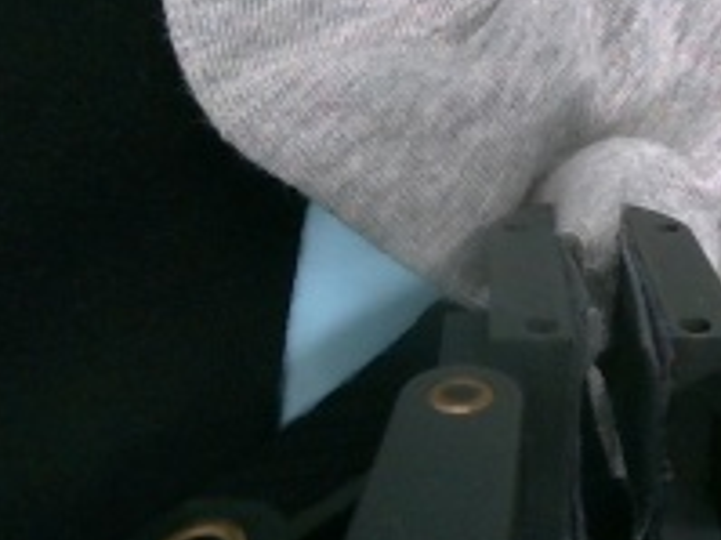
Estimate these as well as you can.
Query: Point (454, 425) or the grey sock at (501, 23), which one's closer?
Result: point (454, 425)
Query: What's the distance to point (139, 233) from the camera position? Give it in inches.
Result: 4.7 in
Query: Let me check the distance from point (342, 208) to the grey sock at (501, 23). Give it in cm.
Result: 3.5 cm
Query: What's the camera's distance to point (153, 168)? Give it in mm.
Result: 117 mm
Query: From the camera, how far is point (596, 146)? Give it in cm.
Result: 10.5 cm
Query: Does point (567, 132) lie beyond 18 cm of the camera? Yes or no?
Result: no
